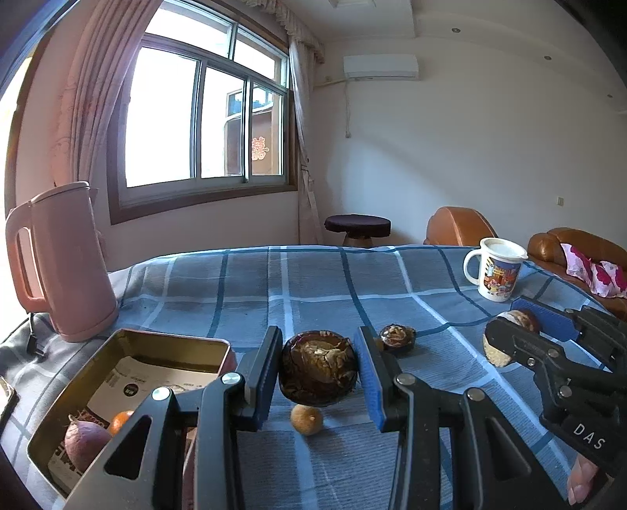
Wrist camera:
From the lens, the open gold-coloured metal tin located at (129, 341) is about 0.205 m away.
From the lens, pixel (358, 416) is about 0.174 m away.
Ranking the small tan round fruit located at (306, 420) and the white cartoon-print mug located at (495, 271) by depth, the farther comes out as the white cartoon-print mug.
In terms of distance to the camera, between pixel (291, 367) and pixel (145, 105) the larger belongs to pixel (145, 105).
